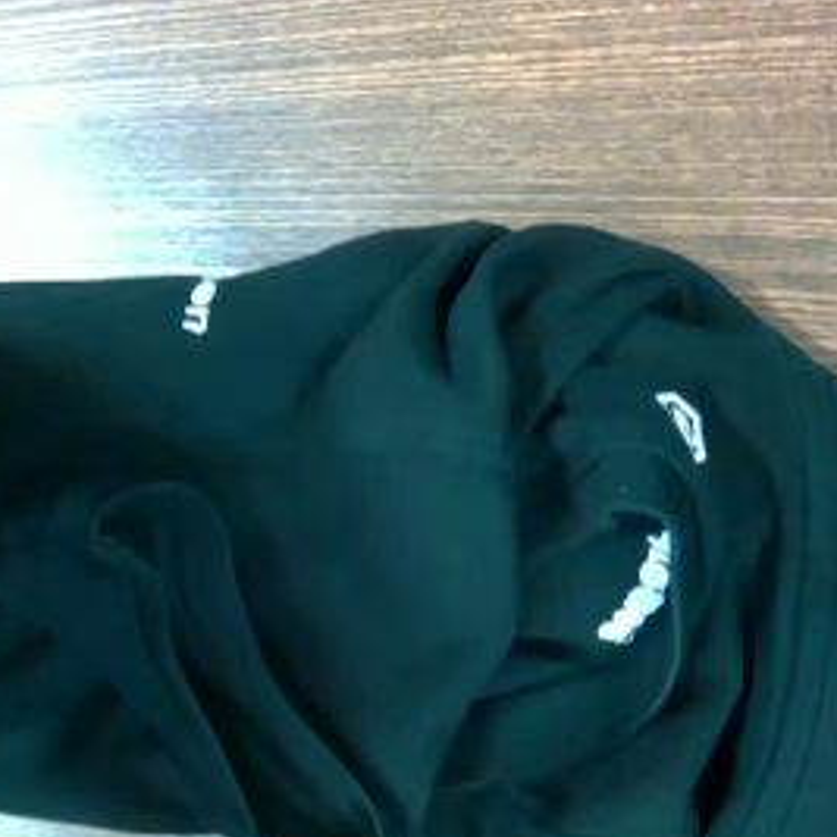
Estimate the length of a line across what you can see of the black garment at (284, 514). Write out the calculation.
Real size ≈ 18.8 cm
Edges: (185, 832), (371, 240)
Size in pixels = √((371 − 185)² + (832 − 240)²) = 621 px
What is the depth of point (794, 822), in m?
0.233
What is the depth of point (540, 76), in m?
0.299
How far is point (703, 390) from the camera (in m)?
0.241
